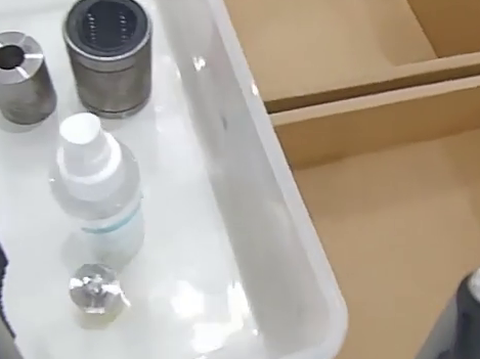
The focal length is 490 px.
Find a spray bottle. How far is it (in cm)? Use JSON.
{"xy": [97, 200], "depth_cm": 21.4}
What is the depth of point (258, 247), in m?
0.277
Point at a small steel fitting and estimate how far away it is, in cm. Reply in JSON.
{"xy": [94, 295], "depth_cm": 24.4}
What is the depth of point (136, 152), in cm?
33.1
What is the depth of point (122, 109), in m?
0.329
